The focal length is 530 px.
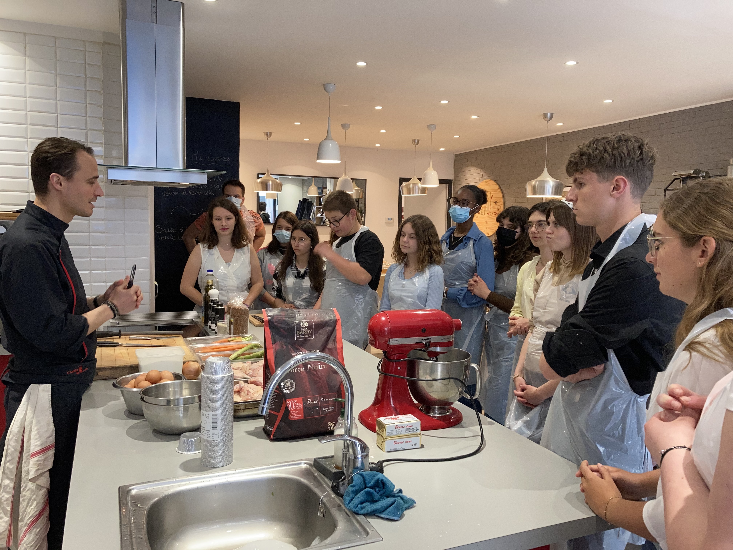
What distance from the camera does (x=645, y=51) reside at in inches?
158

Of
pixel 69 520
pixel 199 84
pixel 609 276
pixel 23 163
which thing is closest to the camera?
pixel 69 520

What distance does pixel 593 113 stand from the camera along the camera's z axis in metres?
6.34

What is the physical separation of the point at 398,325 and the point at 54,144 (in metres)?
1.38

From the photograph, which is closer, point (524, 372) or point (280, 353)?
point (280, 353)

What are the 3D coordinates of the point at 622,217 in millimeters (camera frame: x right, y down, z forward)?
(778, -176, 1617)

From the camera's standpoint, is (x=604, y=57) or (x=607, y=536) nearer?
(x=607, y=536)

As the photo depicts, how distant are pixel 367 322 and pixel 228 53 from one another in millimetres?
2440

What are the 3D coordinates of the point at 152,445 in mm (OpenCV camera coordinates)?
(-586, 467, 1455)

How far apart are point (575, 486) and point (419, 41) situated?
341cm

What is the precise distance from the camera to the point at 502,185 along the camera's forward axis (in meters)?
8.98

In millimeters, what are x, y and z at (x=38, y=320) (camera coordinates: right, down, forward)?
(-1034, 143, 1677)

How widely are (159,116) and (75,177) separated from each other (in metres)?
1.46

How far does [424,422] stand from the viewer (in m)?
1.57

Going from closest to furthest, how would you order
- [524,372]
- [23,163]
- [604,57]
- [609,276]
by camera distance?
[609,276], [524,372], [23,163], [604,57]

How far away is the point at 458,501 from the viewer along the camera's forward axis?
1185mm

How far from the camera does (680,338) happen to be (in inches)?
43.9

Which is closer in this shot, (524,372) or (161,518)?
(161,518)

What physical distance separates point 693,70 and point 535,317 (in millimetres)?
3562

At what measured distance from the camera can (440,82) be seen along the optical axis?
504 cm

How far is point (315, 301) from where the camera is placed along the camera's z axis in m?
3.84

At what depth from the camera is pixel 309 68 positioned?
468 centimetres

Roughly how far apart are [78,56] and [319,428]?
10.7ft
